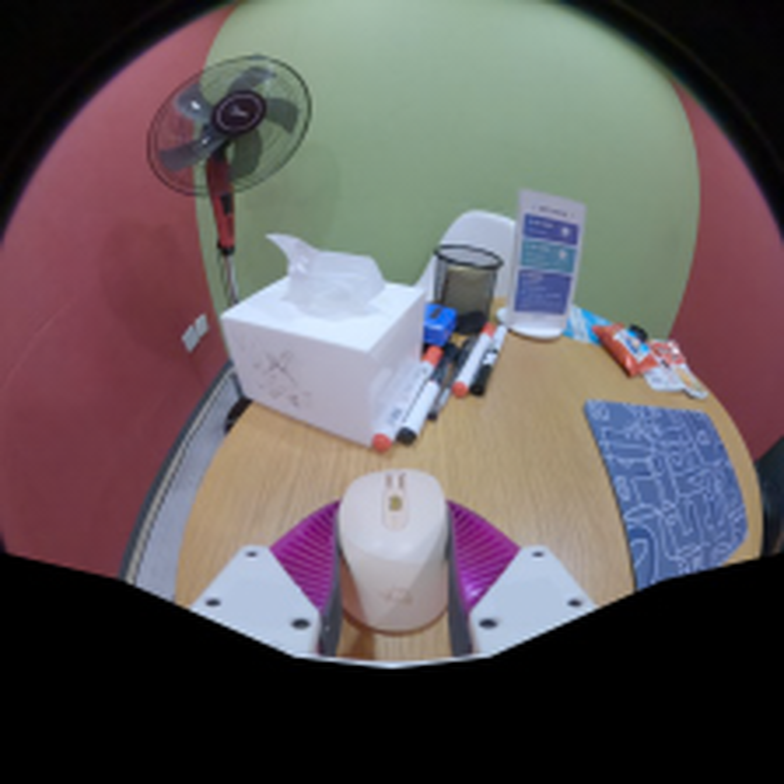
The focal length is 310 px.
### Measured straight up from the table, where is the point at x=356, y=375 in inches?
2.9 in

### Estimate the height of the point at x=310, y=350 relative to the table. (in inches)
3.2 in

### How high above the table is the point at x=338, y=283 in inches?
4.7 in

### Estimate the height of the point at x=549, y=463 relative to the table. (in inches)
0.0 in

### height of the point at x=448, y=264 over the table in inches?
3.6 in

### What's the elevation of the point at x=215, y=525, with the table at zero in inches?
0.0 in

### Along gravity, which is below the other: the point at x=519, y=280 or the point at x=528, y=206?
the point at x=519, y=280

